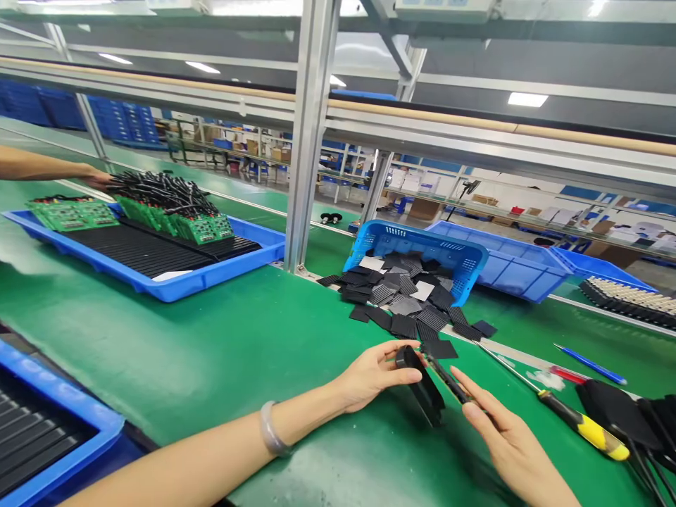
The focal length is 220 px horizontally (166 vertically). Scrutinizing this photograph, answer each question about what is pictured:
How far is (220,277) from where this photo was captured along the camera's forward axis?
21.62 inches

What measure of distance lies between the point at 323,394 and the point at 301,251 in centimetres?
42.1

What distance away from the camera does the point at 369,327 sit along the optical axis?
471 millimetres

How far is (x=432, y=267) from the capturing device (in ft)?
2.166

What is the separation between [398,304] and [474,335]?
0.195 metres

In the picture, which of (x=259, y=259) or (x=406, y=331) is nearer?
(x=406, y=331)

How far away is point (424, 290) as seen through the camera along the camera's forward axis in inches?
22.54

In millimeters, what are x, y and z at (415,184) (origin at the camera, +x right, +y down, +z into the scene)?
(1329, -1575, 3696)

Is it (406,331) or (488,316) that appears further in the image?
(488,316)

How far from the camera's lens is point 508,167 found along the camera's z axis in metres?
0.590

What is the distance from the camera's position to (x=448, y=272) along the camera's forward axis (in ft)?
2.076

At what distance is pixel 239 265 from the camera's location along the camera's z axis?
583 mm

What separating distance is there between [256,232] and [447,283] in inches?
24.91

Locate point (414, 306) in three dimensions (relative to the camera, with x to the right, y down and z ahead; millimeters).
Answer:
(192, 176, 536)

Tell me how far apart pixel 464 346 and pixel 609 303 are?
757 mm

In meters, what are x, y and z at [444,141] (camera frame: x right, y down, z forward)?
(0.183, -0.254, 0.362)

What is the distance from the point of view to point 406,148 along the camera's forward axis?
0.735 meters

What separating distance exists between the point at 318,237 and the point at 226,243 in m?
0.416

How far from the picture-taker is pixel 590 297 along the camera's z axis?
2.454 ft

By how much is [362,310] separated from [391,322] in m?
0.075
